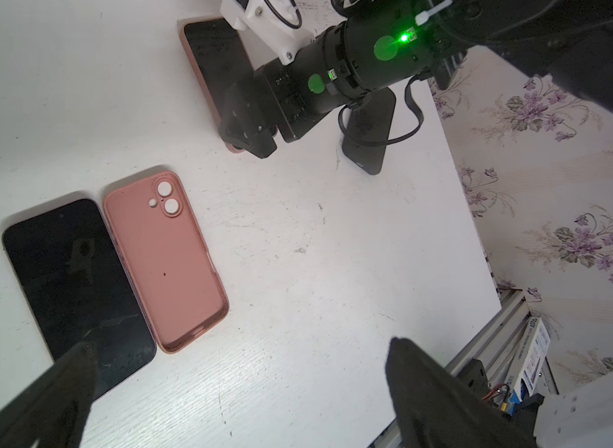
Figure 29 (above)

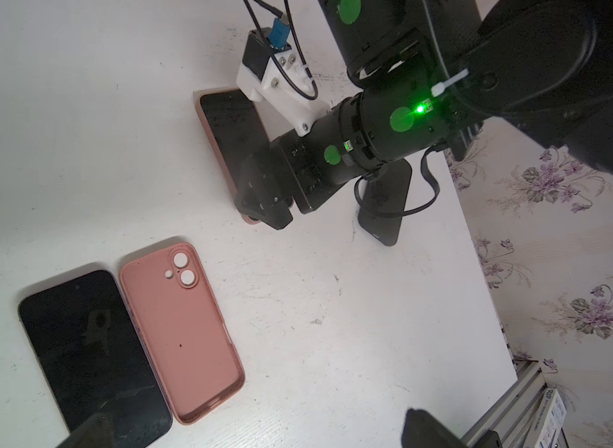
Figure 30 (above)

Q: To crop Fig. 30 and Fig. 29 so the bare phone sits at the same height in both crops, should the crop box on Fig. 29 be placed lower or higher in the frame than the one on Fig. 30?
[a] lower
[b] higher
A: b
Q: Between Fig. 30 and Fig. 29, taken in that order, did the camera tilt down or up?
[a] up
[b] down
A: b
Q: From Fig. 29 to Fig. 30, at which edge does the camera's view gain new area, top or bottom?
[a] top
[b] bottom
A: a
